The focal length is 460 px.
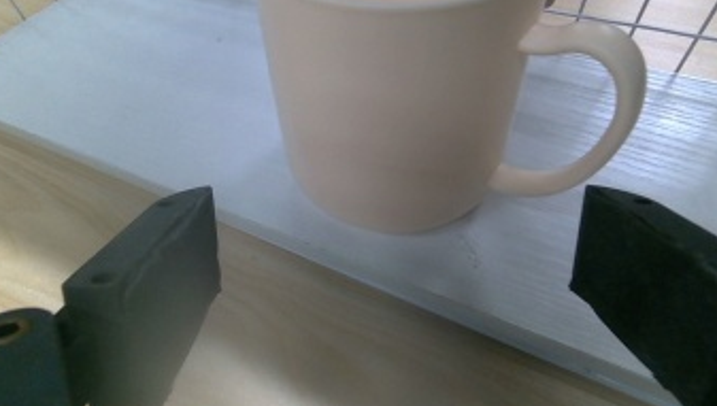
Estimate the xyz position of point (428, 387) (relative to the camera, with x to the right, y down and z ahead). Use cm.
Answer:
(2.3, 6.0, 15.2)

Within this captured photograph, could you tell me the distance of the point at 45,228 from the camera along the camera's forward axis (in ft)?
0.655

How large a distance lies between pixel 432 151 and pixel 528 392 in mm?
84

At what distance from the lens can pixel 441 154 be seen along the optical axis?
13.3cm

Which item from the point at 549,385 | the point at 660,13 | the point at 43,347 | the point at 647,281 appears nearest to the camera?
the point at 43,347

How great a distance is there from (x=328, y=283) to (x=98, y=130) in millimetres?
132

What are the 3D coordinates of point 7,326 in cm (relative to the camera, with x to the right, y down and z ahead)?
(-4.8, 1.7, 6.3)

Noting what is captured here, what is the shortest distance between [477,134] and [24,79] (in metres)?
0.242

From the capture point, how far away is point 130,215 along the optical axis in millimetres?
201

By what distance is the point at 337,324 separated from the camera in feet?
0.547

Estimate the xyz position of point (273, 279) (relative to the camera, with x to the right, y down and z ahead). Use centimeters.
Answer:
(-3.2, 2.9, 17.8)

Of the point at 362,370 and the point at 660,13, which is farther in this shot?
the point at 660,13

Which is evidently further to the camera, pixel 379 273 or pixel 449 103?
pixel 379 273

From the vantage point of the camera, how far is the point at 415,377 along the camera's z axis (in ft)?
0.507

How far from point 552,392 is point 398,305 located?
0.056 m

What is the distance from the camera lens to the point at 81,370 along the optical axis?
68mm

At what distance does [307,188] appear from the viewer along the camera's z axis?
0.172 meters

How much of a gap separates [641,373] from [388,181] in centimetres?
9.2

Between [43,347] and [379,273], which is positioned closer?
[43,347]

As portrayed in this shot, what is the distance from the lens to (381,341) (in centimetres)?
16.2

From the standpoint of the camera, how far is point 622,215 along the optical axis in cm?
8.6

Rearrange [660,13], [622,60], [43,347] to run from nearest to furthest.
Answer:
[43,347] → [622,60] → [660,13]

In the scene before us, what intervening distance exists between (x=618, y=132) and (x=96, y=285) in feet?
0.380
